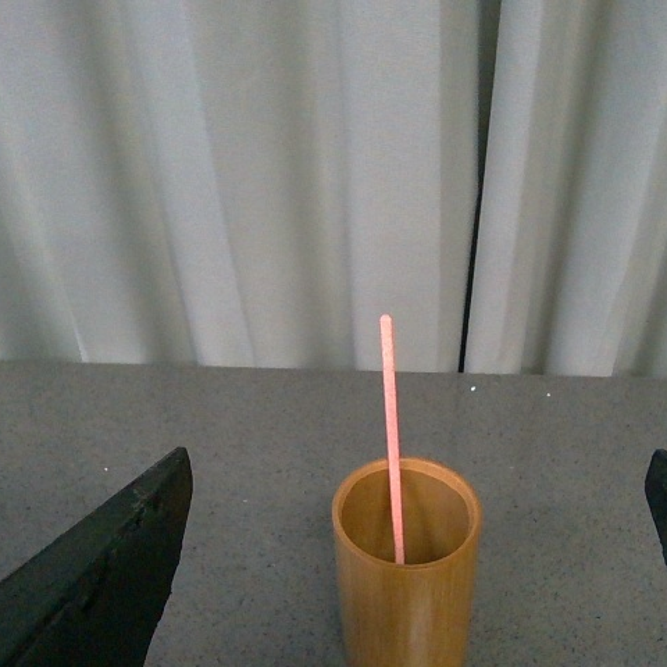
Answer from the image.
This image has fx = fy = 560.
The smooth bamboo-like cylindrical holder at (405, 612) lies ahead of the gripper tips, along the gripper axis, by 9.7 cm.
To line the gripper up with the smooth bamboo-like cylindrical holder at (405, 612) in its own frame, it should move 1.3 cm right and 18.9 cm down.
